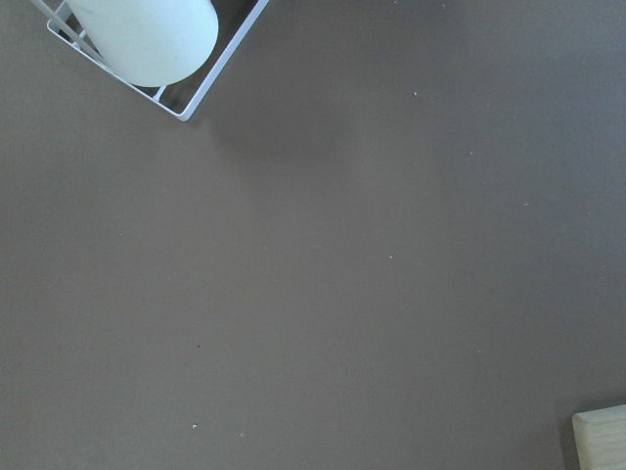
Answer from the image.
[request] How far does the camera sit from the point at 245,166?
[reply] It's roughly 36.4 cm from the lens.
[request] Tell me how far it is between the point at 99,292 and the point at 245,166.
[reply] Close to 15.2 cm.
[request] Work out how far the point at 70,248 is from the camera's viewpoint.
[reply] That's 36.0 cm.
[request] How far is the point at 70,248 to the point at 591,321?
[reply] My estimate is 41.7 cm.
